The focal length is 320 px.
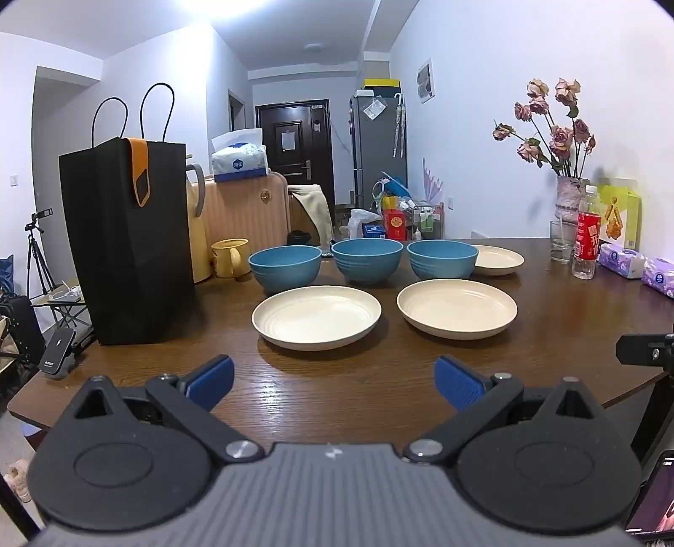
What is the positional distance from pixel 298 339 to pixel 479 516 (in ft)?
1.366

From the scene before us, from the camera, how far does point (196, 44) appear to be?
7.463ft

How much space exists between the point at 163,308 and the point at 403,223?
1998mm

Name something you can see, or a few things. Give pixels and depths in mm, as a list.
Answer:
- black paper bag (127, 248): 396 mm
- dark wooden table (379, 400): 325 mm

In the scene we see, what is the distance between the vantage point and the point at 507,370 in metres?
0.343

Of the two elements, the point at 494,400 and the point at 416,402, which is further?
the point at 416,402

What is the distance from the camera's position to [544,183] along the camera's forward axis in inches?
42.47

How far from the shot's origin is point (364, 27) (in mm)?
2904

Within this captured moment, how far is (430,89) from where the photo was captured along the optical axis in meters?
2.194

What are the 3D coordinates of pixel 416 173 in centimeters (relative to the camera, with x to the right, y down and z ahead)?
(81.5, -107.8, 299.9)

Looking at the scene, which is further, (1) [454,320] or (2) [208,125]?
(2) [208,125]

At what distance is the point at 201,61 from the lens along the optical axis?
2350mm

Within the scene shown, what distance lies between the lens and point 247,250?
2.527 feet

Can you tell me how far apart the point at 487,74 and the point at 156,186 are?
1.740 m

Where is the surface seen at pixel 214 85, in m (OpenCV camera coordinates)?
(-1.310, -2.096, 2.724)

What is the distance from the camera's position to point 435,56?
193.6cm

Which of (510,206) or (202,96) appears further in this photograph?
(202,96)

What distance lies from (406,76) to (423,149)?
0.945 metres
